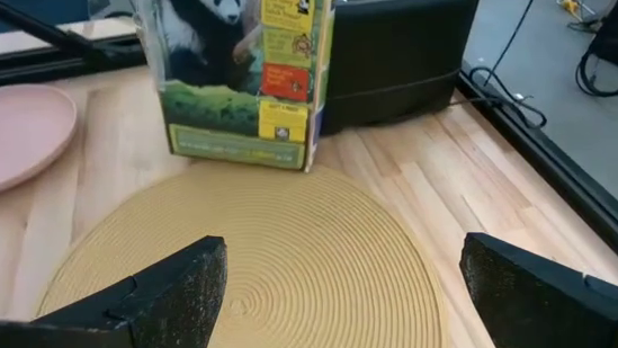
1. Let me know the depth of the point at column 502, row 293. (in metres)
0.086 metres
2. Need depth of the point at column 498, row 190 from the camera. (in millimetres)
418 millimetres
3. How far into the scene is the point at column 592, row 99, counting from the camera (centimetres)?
193.8 centimetres
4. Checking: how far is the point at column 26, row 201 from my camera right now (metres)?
0.413 metres
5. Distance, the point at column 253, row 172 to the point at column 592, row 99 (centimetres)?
223.6 centimetres
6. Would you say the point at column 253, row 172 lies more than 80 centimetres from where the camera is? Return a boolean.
false
